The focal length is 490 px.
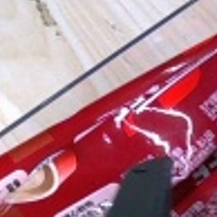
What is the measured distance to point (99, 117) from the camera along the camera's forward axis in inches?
4.91

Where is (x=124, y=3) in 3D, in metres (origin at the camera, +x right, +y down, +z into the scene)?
(0.009, -0.050, 0.243)

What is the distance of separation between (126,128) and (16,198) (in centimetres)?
3.0

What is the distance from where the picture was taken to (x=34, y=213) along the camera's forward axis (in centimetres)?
10.8

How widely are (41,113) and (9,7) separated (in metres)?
0.067

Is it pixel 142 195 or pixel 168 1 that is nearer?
pixel 142 195

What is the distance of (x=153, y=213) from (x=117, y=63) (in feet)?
0.498

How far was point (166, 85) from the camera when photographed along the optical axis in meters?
0.124

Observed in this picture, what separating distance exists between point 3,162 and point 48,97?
0.319 ft

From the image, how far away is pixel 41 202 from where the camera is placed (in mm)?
110

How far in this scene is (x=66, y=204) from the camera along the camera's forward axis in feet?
0.357

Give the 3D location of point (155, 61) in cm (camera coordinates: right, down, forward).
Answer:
(2.1, -2.1, 21.9)

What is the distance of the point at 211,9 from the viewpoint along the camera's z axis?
0.761ft

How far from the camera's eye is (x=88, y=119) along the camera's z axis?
12.5 cm

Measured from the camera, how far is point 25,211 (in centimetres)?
10.9

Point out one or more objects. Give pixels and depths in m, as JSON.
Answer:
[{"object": "tray", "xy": [61, 103], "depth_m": 0.213}]
